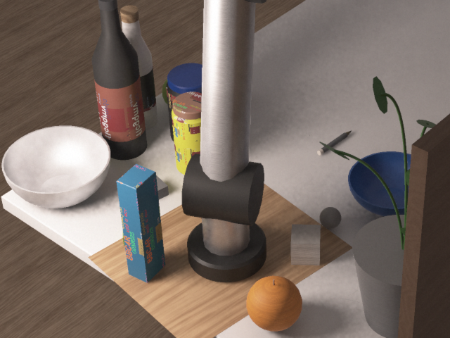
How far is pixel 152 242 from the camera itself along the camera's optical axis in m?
1.749

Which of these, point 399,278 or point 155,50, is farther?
point 155,50

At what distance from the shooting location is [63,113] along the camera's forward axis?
12.231 feet

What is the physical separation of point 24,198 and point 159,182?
0.222m

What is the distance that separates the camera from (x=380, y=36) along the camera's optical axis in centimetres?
227.8

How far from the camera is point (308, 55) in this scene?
7.346 feet

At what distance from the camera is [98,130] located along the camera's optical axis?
3.648 meters

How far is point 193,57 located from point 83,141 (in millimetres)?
1992

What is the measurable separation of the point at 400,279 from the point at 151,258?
15.51 inches

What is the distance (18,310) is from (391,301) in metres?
1.658

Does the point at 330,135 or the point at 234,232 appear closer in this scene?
the point at 234,232

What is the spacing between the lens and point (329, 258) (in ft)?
5.909

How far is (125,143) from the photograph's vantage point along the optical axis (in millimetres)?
1990

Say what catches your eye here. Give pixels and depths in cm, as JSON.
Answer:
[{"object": "box", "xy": [141, 222], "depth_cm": 170.2}, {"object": "block", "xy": [305, 244], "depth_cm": 176.6}]

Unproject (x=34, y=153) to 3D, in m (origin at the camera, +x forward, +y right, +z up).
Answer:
(1.982, -0.323, 0.026)

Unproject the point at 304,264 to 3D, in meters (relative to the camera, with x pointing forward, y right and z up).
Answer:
(1.792, 0.121, -0.146)

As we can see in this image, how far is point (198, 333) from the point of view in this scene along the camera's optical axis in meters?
1.692

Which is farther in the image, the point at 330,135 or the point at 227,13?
the point at 330,135
